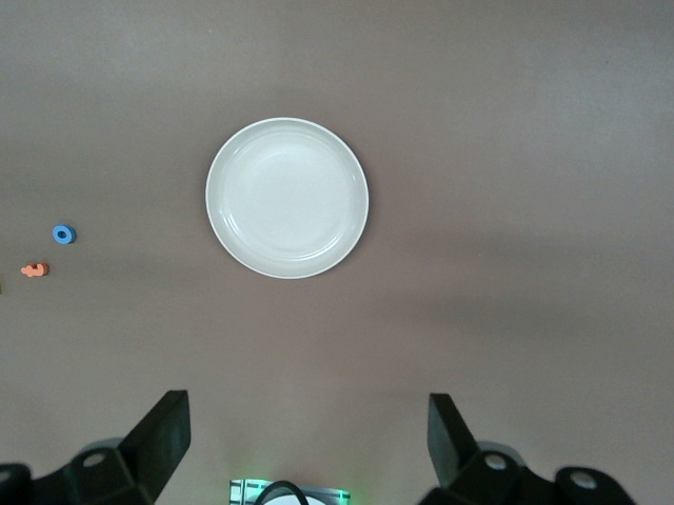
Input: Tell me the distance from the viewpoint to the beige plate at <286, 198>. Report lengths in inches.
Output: I'd estimate 20.4 inches.
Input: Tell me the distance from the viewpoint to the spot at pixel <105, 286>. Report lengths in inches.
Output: I'd estimate 22.1 inches.
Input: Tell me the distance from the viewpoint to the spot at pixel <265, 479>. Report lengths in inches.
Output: I'd estimate 25.9 inches.
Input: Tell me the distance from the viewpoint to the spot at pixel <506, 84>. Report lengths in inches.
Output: I'd estimate 18.8 inches.
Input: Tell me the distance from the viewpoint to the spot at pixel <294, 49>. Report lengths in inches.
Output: I'd estimate 18.5 inches.
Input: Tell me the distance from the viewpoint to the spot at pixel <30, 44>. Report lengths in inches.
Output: I'd estimate 18.6 inches.
